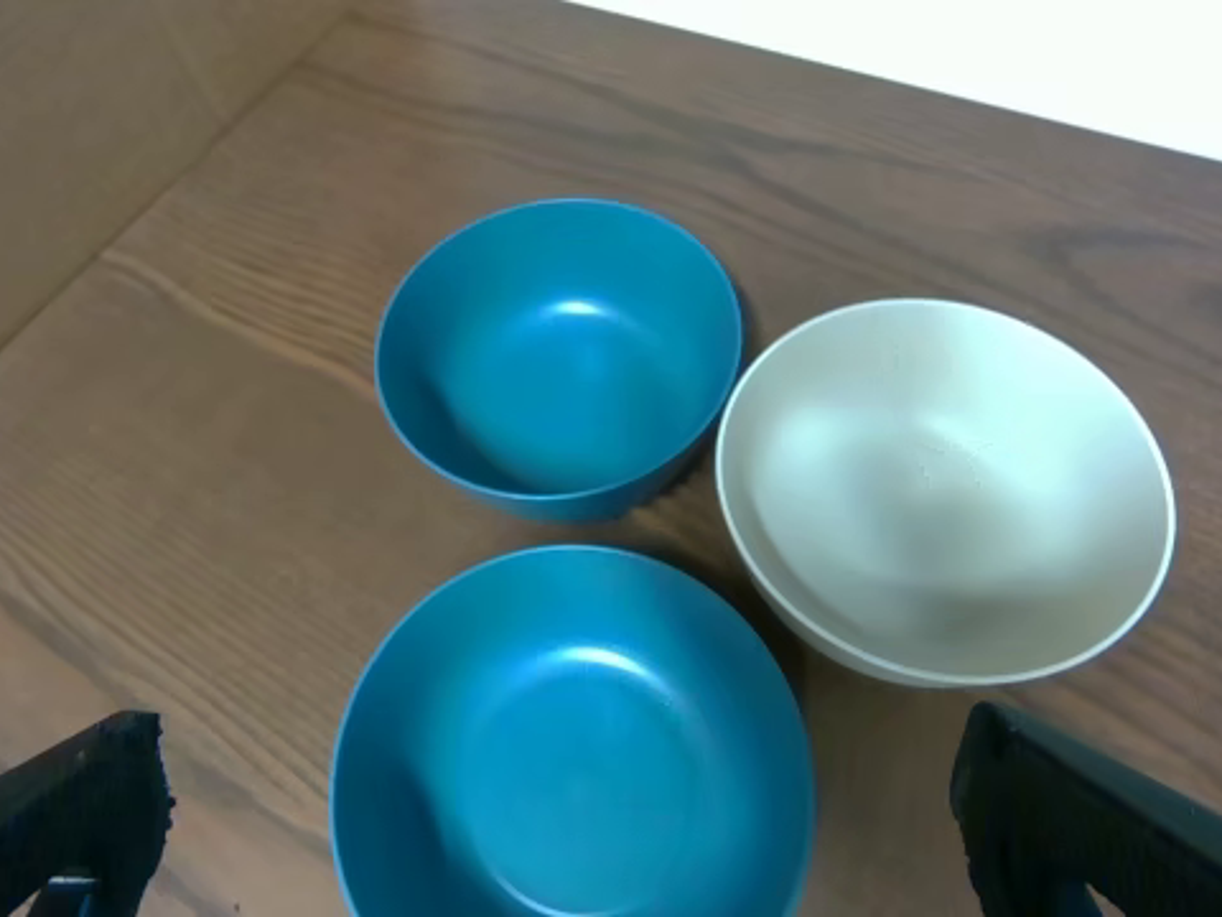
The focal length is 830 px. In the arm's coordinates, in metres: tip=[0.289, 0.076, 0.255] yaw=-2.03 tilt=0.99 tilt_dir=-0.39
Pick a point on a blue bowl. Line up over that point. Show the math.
Blue bowl: at (574, 778)
Where the gripper would land: (605, 885)
Gap right in the picture ≈ -0.013 m
Gap up in the picture ≈ 0.039 m
Picture right, in the arm's axes = (cos(yaw), sin(yaw)) = (cos(-2.03), sin(-2.03)) = (-0.443, -0.896)
Picture up, in the arm's axes = (-sin(yaw), cos(yaw)) = (0.896, -0.443)
Move = gap right × picture right + gap up × picture up = -0.013 × (-0.443, -0.896) + 0.039 × (0.896, -0.443) = (0.041, -0.006) m
Target = tip + move = (0.289, 0.076) + (0.041, -0.006) = (0.330, 0.070) m
Distance to move = √(0.041² + (-0.006)²) = 0.041 m
Lined up before moving (within 0.02 m)? 0.041 ≥ 0.02, so no
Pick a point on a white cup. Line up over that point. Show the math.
White cup: at (948, 497)
Where the gripper would land: (605, 885)
Gap right in the picture ≈ 0.162 m
Gap up in the picture ≈ 0.162 m
Picture right, in the arm's axes = (cos(yaw), sin(yaw)) = (cos(-2.03), sin(-2.03)) = (-0.443, -0.896)
Picture up, in the arm's axes = (-sin(yaw), cos(yaw)) = (0.896, -0.443)
Move = gap right × picture right + gap up × picture up = 0.162 × (-0.443, -0.896) + 0.162 × (0.896, -0.443) = (0.073, -0.217) m
Target = tip + move = (0.289, 0.076) + (0.073, -0.217) = (0.362, -0.141) m
Distance to move = √(0.073² + (-0.217)²) = 0.229 m
Lined up before moving (within 0.02 m)? 0.229 ≥ 0.02, so no
